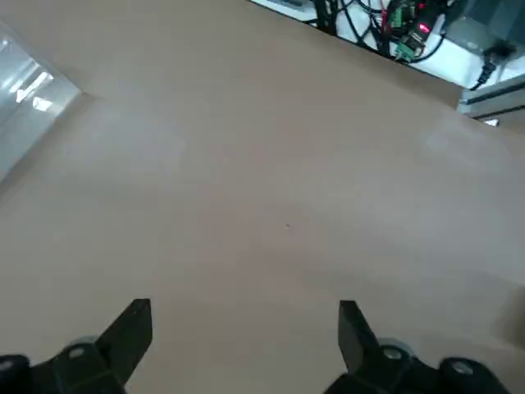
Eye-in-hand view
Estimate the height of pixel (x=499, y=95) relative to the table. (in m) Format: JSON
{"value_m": 0.073}
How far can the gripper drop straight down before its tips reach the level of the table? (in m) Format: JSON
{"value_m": 0.341}
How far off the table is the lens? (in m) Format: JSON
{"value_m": 0.494}
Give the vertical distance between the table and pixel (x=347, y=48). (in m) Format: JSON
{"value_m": 0.000}
